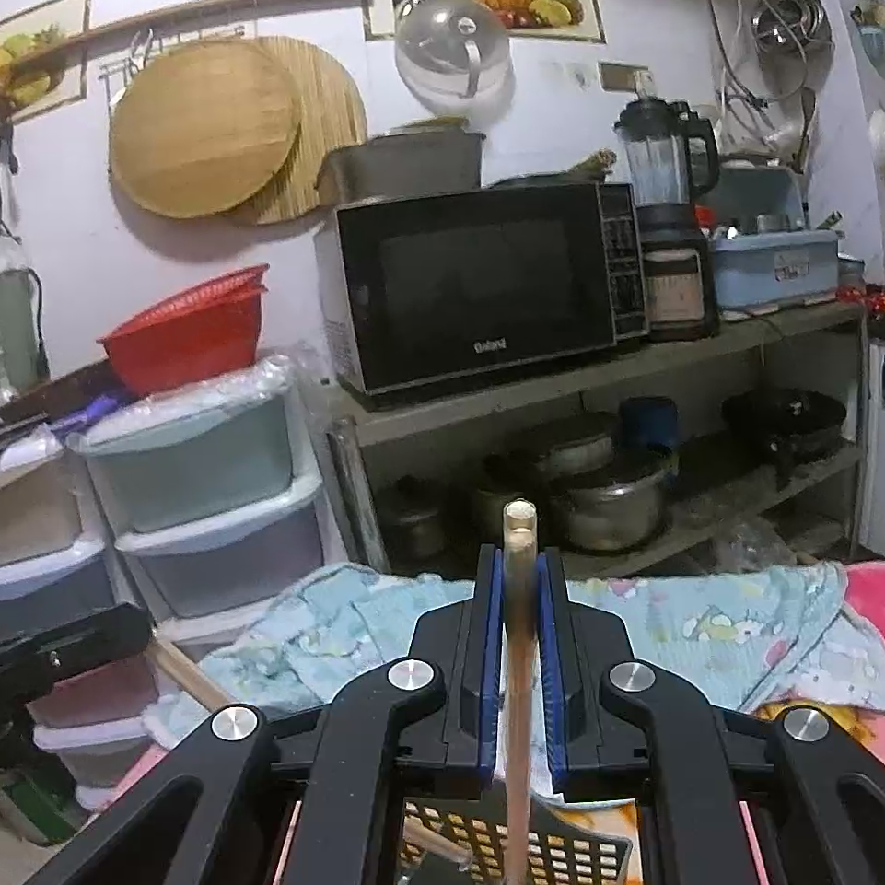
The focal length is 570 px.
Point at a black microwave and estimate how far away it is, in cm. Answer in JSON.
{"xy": [438, 287], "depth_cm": 74.7}
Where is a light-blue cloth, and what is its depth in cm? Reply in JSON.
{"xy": [776, 633], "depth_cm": 48.7}
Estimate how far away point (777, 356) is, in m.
1.45
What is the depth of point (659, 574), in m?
1.04
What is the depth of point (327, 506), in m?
0.82
